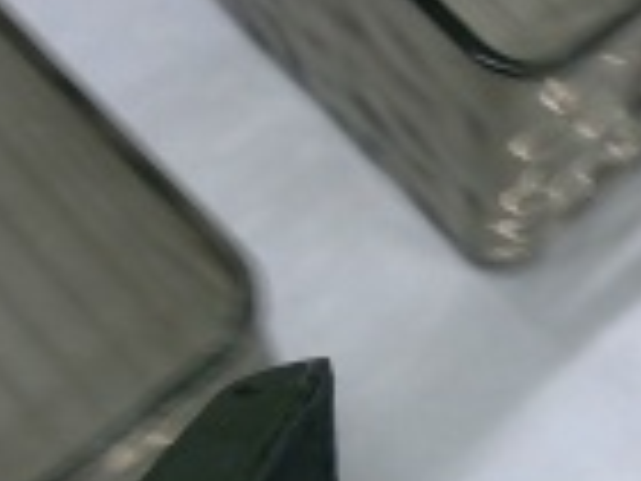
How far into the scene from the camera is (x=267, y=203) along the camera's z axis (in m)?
0.23

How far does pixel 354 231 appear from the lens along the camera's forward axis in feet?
0.75

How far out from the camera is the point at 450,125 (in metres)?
0.18

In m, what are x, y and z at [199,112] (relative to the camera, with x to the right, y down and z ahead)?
(-0.026, -0.029, 0.245)

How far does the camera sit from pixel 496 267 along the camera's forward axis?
219mm

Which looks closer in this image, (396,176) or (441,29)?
(441,29)

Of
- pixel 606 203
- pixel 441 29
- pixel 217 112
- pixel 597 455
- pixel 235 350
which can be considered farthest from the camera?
pixel 217 112

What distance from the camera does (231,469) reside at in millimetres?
82

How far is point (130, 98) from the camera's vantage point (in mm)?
248

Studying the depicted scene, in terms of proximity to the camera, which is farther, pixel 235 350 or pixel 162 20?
pixel 162 20

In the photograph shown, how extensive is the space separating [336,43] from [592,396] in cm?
8.9

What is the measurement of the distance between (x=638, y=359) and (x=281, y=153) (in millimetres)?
94

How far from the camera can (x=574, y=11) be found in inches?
9.63

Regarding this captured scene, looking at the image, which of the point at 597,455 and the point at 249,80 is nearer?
the point at 597,455

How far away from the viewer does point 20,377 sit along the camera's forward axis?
21.9cm

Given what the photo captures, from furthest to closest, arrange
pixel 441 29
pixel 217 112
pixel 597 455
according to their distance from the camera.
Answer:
1. pixel 217 112
2. pixel 597 455
3. pixel 441 29

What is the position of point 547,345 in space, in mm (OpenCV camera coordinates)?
(49, 22, 211)

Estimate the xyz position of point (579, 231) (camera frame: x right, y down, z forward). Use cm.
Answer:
(5.8, -0.3, 22.1)

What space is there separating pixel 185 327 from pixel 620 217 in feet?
0.32

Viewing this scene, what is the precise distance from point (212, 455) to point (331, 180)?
15.3cm

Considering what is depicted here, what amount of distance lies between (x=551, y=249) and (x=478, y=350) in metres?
0.03

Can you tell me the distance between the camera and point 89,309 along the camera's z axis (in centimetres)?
22.4

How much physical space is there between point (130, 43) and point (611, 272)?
0.12m
